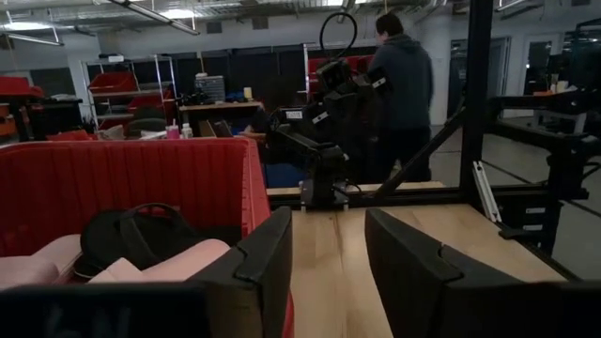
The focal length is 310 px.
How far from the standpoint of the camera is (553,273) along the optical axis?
0.478 meters

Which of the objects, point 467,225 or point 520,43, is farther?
point 520,43

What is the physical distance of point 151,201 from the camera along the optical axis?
0.634 metres

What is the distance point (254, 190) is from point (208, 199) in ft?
1.209

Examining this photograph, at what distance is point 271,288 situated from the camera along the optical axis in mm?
68

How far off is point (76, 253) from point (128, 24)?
6.438m

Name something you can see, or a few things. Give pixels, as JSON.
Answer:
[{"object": "person", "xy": [404, 89]}]

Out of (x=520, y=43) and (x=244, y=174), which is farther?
(x=520, y=43)

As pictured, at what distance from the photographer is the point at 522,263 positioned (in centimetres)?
51.1

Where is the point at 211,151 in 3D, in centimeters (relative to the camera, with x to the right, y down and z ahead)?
(-18.8, -4.1, 62.6)

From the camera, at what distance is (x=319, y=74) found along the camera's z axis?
62.6 cm

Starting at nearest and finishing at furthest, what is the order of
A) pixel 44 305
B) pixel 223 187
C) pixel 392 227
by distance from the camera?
pixel 44 305 → pixel 392 227 → pixel 223 187

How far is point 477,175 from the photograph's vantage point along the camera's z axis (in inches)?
29.31

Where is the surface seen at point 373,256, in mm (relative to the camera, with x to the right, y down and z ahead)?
(22, 27, 97)

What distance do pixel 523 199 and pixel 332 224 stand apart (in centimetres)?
50.2

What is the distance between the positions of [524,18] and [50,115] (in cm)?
717.2

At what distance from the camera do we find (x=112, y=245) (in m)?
0.498

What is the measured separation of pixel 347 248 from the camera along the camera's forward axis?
0.594m
